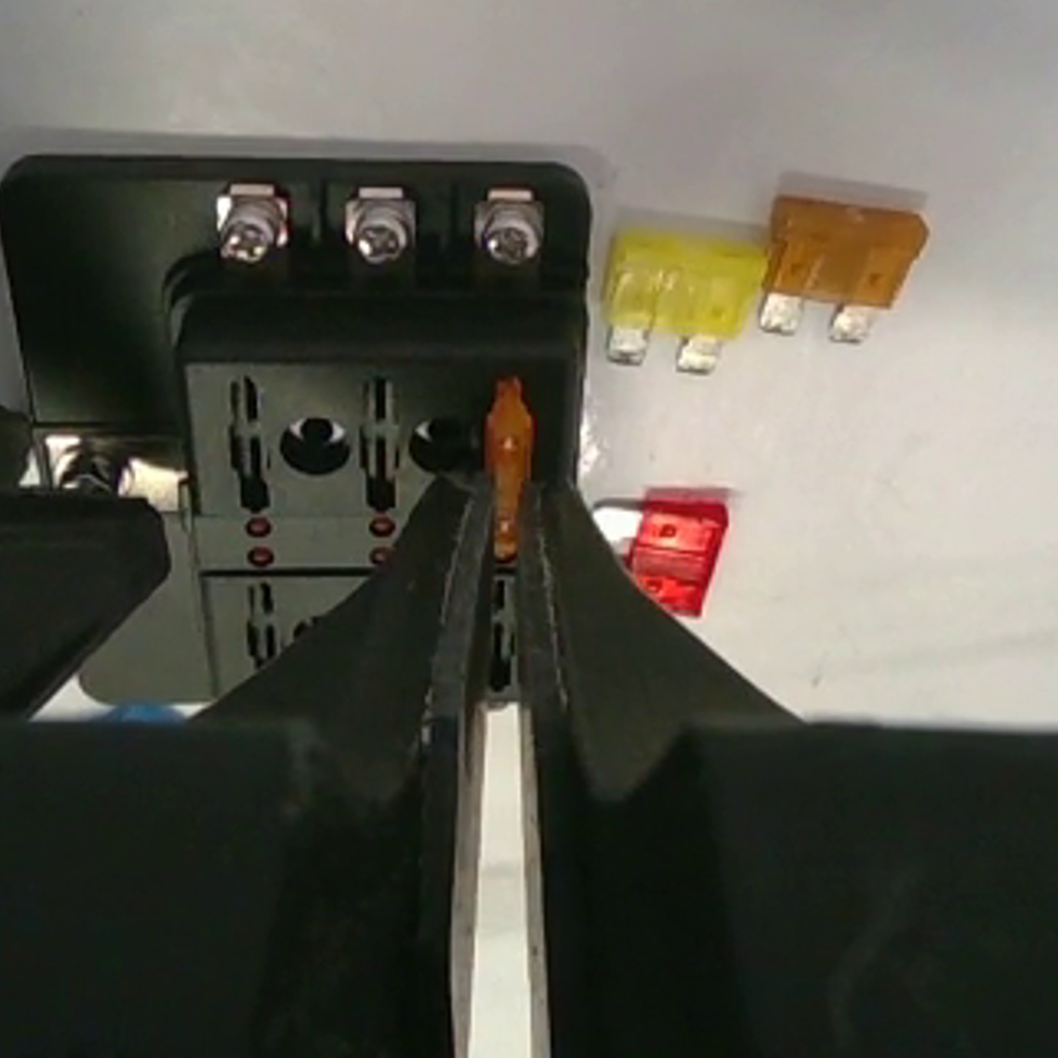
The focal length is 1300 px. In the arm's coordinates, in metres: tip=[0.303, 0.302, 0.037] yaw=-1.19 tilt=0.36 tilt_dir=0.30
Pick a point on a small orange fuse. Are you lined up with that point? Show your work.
Small orange fuse: at (505, 420)
Spot straight below the gripper: (478, 448)
Error right in the picture ~ 0.004 m
Error up in the picture ~ 0.006 m
Picture right, in the arm's axes = (cos(yaw), sin(yaw)) = (cos(-1.19), sin(-1.19)) = (0.372, -0.928)
Picture up, in the arm's axes = (-sin(yaw), cos(yaw)) = (0.928, 0.372)
Move = error right * picture right + error up * picture up = 0.004 * (0.372, -0.928) + 0.006 * (0.928, 0.372) = (0.007, -0.001) m
Target = tip + move = (0.303, 0.302) + (0.007, -0.001) = (0.310, 0.301) m
Distance to move = sqrt(0.007**2 + (-0.001)**2) = 0.007 m
Lined up (within 0.02 m)? 0.007 < 0.02, so yes
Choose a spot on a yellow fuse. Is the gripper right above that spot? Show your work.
Yellow fuse: at (674, 281)
Spot straight below the gripper: (478, 448)
Error right in the picture ~ 0.025 m
Error up in the picture ~ 0.016 m
Picture right, in the arm's axes = (cos(yaw), sin(yaw)) = (cos(-1.19), sin(-1.19)) = (0.372, -0.928)
Picture up, in the arm's axes = (-sin(yaw), cos(yaw)) = (0.928, 0.372)
Move = error right * picture right + error up * picture up = 0.025 * (0.372, -0.928) + 0.016 * (0.928, 0.372) = (0.024, -0.017) m
Target = tip + move = (0.303, 0.302) + (0.024, -0.017) = (0.327, 0.285) m
Distance to move = sqrt(0.024**2 + (-0.017)**2) = 0.029 m
Lined up (within 0.02 m)? 0.029 >= 0.02, so no
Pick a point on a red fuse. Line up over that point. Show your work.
Red fuse: at (683, 529)
Spot straight below the gripper: (478, 448)
Error right in the picture ~ 0.029 m
Error up in the picture ~ -0.025 m
Picture right, in the arm's axes = (cos(yaw), sin(yaw)) = (cos(-1.19), sin(-1.19)) = (0.372, -0.928)
Picture up, in the arm's axes = (-sin(yaw), cos(yaw)) = (0.928, 0.372)
Move = error right * picture right + error up * picture up = 0.029 * (0.372, -0.928) + (-0.025) * (0.928, 0.372) = (-0.012, -0.036) m
Target = tip + move = (0.303, 0.302) + (-0.012, -0.036) = (0.291, 0.266) m
Distance to move = sqrt((-0.012)**2 + (-0.036)**2) = 0.038 m
Lined up before the move (within 0.02 m)? 0.038 >= 0.02, so no
